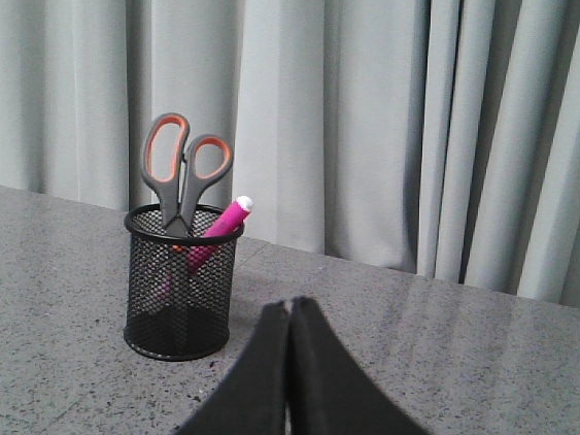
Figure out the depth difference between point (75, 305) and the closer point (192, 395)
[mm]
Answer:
around 97 mm
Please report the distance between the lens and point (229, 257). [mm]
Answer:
around 384 mm
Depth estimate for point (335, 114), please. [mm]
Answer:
around 626 mm
